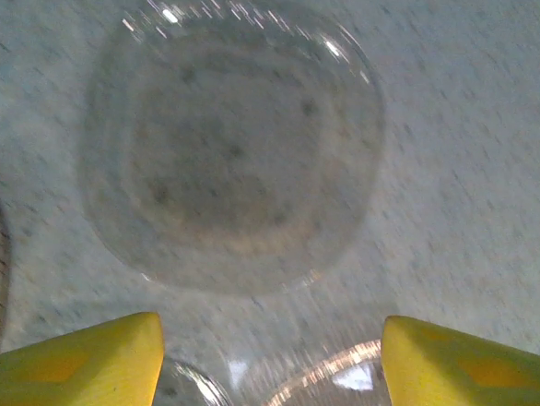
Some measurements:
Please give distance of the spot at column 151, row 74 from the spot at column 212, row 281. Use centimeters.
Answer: approx. 11.3 centimeters
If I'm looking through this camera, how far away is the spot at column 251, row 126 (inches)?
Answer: approx. 7.5 inches
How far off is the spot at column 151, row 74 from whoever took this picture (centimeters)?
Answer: approx. 17.6 centimeters
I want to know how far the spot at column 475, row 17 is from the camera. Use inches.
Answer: approx. 8.1 inches
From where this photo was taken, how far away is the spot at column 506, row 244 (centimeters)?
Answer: approx. 23.6 centimeters
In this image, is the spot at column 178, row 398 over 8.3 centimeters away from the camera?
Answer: yep
